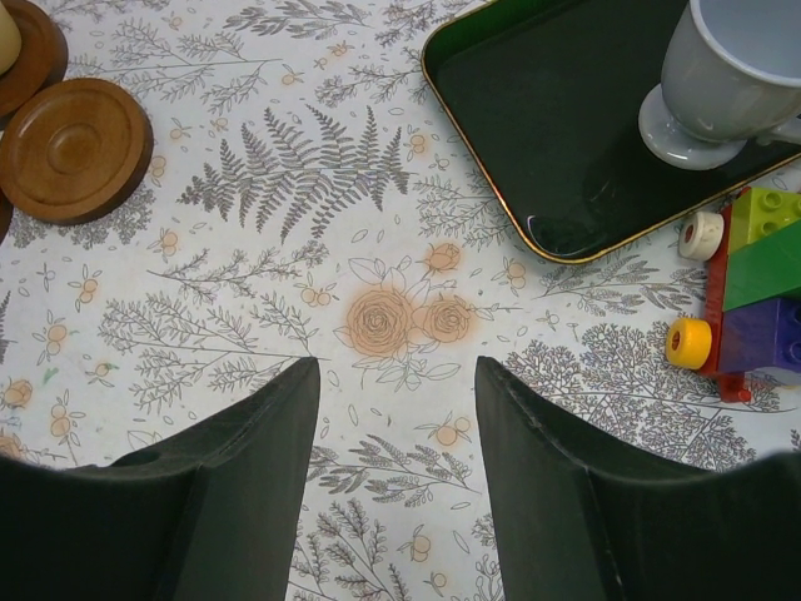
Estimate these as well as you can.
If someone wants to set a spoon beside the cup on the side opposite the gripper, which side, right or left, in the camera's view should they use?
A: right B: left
A: right
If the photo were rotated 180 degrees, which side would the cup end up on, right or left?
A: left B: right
A: left
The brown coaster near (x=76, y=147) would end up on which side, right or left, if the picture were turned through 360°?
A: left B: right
A: left
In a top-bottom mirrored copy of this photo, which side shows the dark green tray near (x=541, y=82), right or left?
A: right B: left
A: right
